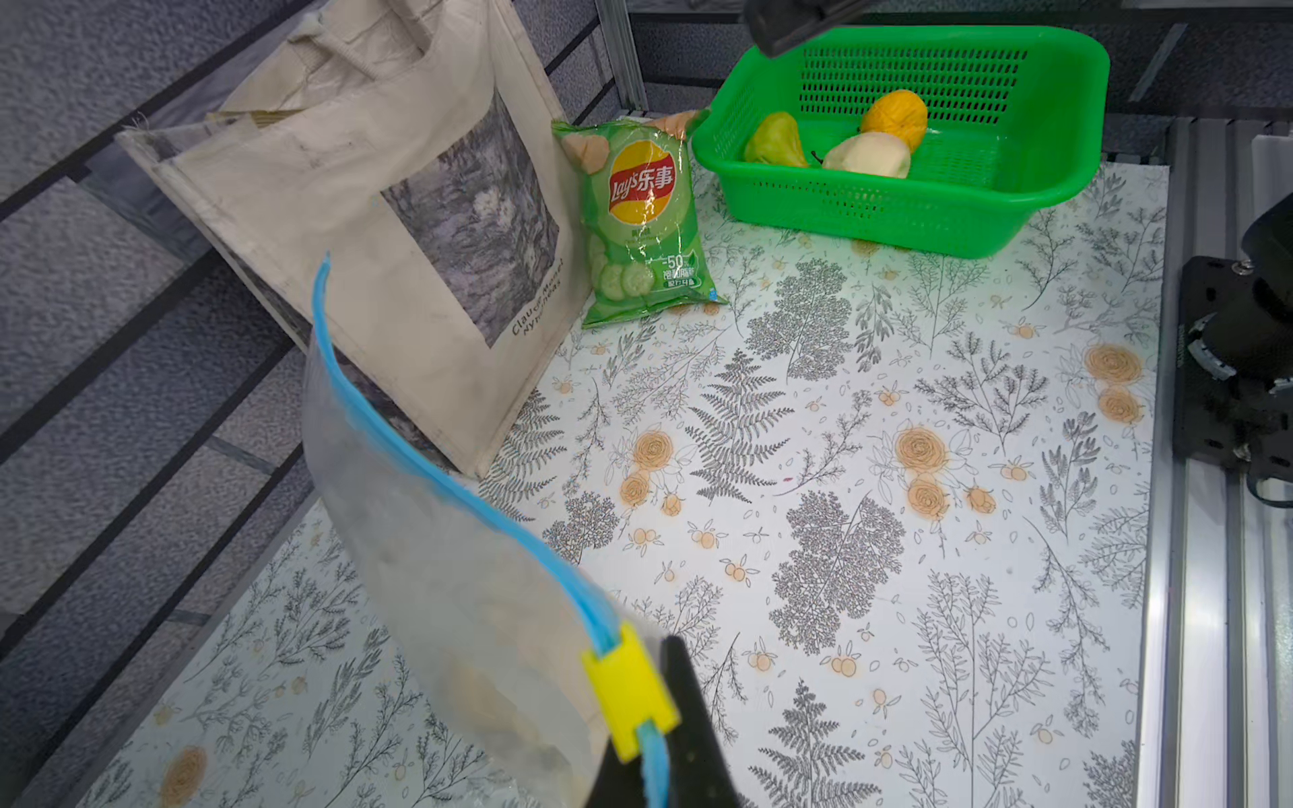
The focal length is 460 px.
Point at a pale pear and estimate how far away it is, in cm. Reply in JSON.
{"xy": [868, 155], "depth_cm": 48.1}
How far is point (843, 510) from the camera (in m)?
0.381
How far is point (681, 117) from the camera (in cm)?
45.8
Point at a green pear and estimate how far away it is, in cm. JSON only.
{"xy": [773, 140], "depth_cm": 54.0}
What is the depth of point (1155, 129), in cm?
51.3
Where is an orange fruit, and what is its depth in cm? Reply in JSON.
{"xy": [895, 116], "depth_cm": 51.1}
